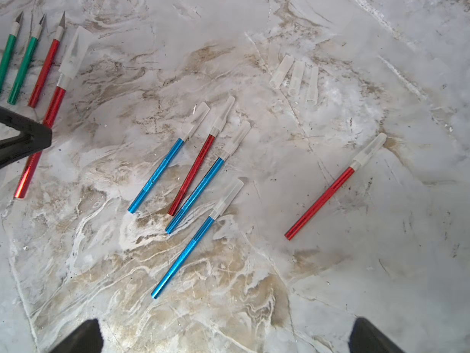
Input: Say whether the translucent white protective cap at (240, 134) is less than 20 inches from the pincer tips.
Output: yes
